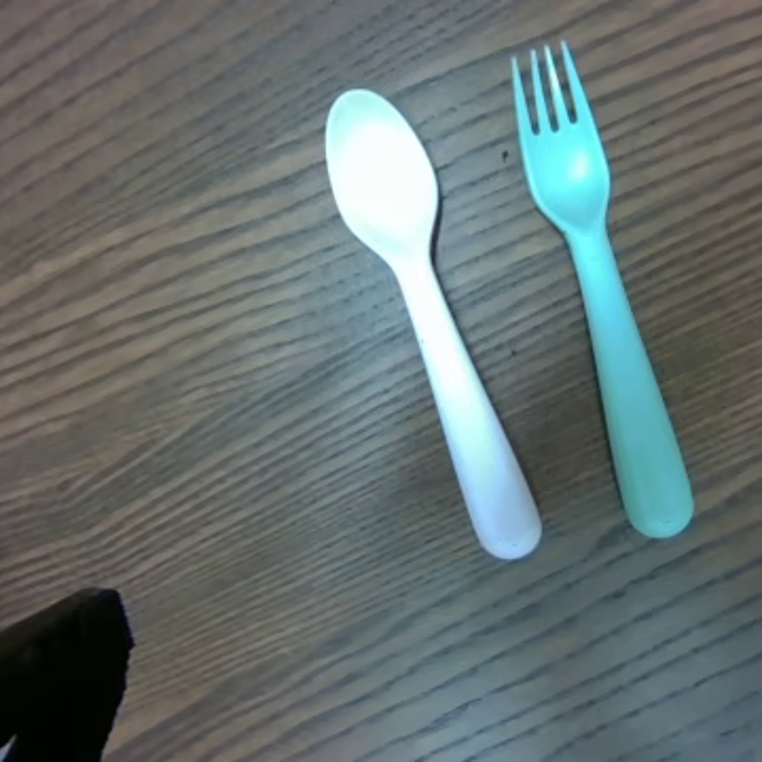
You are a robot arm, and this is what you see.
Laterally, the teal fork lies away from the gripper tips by 2.1 inches right.
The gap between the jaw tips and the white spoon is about 5.5 inches.
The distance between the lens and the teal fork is 8.6 inches.
